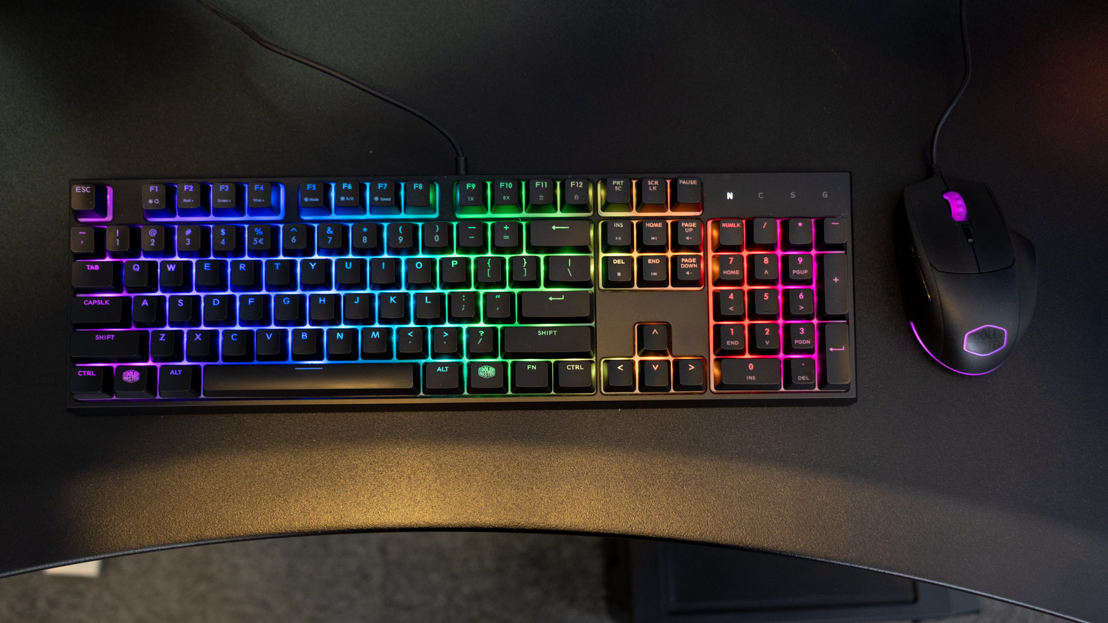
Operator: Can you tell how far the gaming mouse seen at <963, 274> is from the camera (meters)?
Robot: 0.373 m
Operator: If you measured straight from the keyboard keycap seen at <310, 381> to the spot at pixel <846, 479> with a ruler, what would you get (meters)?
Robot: 0.306 m
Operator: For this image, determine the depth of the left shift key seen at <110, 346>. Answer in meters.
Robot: 0.384 m
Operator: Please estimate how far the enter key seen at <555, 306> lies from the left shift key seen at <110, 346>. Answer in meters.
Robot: 0.246 m
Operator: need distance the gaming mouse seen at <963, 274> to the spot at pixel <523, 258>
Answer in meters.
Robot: 0.236 m
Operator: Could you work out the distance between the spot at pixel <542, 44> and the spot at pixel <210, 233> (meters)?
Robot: 0.224 m
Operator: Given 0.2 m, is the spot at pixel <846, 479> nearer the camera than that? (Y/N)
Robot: N
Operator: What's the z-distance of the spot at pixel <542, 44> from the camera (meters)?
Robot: 0.428 m
